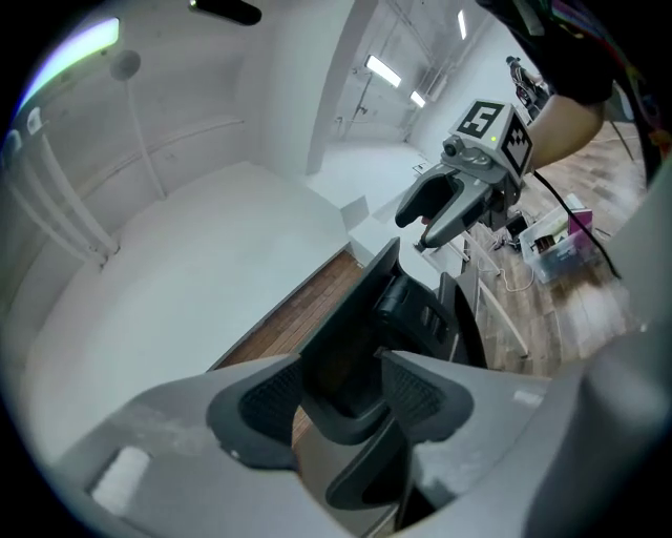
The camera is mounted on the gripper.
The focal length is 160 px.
what is distance between the spot at pixel (319, 168) and the spot at pixel (281, 171)
Use metres. Digits only.
=> 0.39
How far from the camera would you say the spot at pixel (393, 186) is, in metres? Digits only.
=> 2.10
Looking at this photo, what's the depth of the spot at pixel (295, 249), in metres? Digits only.
=> 1.16
Kindly provide the distance between the spot at pixel (215, 270) and the spot at pixel (393, 186). Use metres. Digits only.
=> 2.35
What's the depth of the spot at pixel (319, 168) in this frame, in metres? Digits only.
=> 1.34
What's the distance between the spot at pixel (458, 248) and the spot at pixel (295, 249), in metres? Digits only.
=> 2.23
